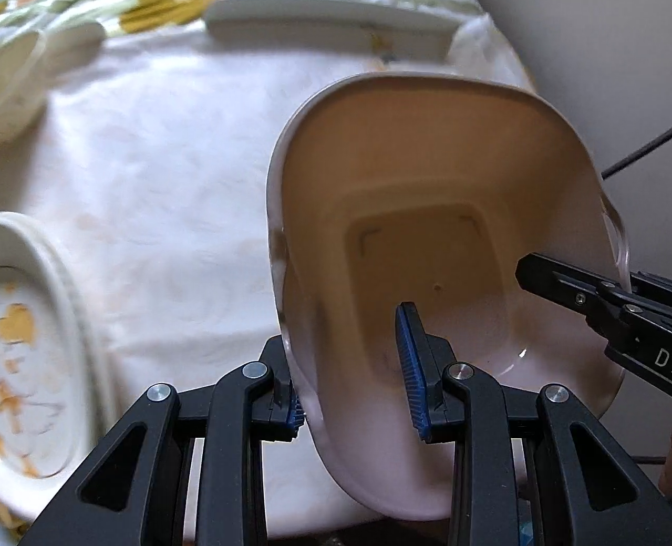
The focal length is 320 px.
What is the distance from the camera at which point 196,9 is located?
1.431 ft

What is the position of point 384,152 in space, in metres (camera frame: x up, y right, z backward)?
(0.050, 0.020, -0.127)

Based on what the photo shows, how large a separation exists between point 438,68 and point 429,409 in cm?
30.4

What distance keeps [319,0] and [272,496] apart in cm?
37.0

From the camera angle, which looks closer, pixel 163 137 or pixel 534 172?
pixel 534 172

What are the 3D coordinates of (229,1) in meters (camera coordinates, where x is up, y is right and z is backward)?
(0.226, -0.098, -0.193)

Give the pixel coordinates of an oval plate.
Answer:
(17, 354)

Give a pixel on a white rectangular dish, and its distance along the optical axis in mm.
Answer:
(327, 18), 229 mm

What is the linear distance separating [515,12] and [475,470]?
1113 mm

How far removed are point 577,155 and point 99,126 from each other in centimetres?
30.6

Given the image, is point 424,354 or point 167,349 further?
point 167,349

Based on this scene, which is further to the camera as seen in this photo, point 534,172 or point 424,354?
point 534,172

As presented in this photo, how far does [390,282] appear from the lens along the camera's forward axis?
143 millimetres

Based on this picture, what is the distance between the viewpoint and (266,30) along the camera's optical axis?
0.733 ft

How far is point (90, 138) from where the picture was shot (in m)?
0.176

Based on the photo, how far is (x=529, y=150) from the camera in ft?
0.408

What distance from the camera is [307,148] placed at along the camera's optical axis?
105 mm

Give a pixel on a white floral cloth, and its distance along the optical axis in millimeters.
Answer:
(159, 202), 178 millimeters

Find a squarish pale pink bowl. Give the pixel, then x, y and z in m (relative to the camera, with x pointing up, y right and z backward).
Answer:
(464,202), at (0.035, 0.064, -0.151)

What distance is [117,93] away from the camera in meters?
0.187

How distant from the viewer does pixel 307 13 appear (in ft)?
0.729
